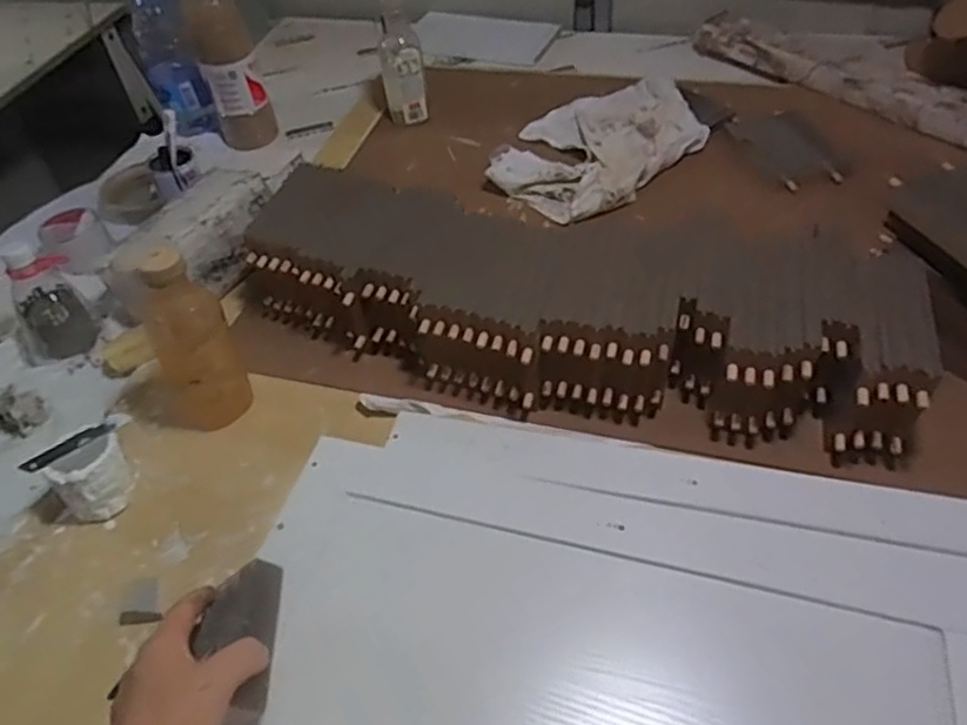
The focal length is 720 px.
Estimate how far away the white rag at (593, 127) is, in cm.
104.7
